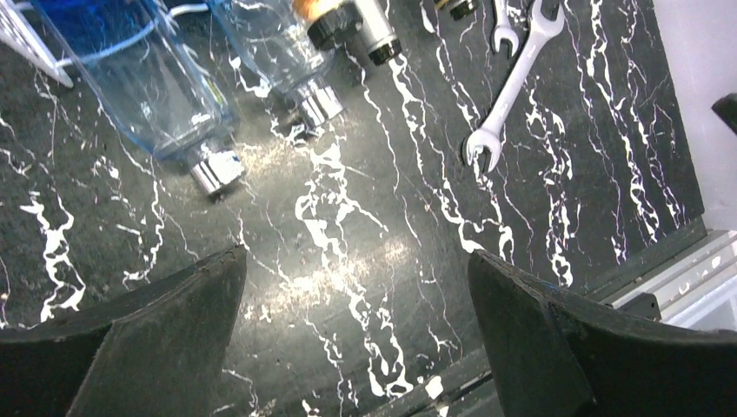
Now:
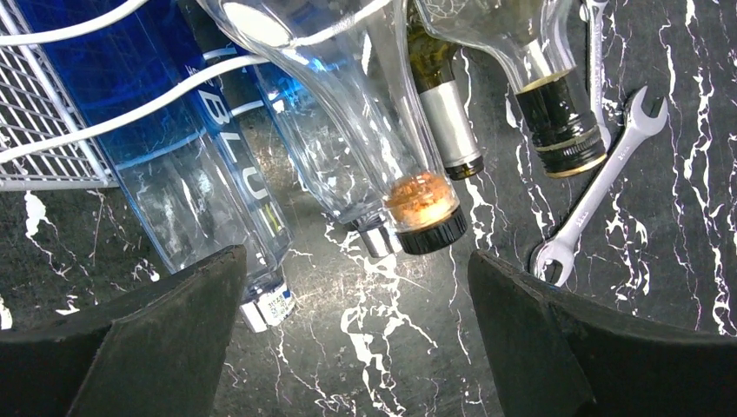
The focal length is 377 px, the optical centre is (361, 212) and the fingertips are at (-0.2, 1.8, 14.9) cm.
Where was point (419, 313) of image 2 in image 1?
[367, 199]
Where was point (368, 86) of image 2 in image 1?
out of view
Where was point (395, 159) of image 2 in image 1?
out of view
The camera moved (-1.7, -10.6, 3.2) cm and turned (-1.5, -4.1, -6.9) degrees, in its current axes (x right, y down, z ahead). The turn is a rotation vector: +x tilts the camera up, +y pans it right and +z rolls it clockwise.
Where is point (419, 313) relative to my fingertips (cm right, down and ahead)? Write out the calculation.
Match in image 1: (367, 199)
Lens distortion: small
With the camera's turn undone = (367, 199) rotated by (1.5, 4.1, 6.9) degrees = (396, 192)
Parallax in y = 192 - 313 = -121 px
Pixels from centre = 192 - 212 = -20 px
Depth = (focal length * move down - pixels from centre * move ahead) / parallax = (377 * (-10.6) - (-20) * 3.2) / (-121) = (-3996.2 - (-64)) / (-121) = -3932.2 / (-121) = 32.5 cm
Right of the camera = (x - centre x) * depth / focal length = (419 - 361) * 32.5 / 377 = 5.0 cm
Down from the camera = (y - centre y) * depth / focal length = (313 - 212) * 32.5 / 377 = 8.7 cm
Offset = (right, down, depth) - fingertips = (5.0, 8.7, 32.5) - (-0.2, 1.8, 14.9) = (5.2, 6.9, 17.6) cm
Between the fingers? no
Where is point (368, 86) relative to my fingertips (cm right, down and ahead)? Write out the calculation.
Match in image 1: out of view, so can't triangulate
Depth: about 13.9 cm
Right of the camera = (x - centre x) * depth / focal length = (368 - 361) * 13.9 / 377 = 0.3 cm
Down from the camera = (y - centre y) * depth / focal length = (86 - 212) * 13.9 / 377 = -4.6 cm
Offset = (right, down, depth) - fingertips = (0.3, -4.6, 13.9) - (-0.2, 1.8, 14.9) = (0.5, -6.4, -1.0) cm
Between the fingers? no
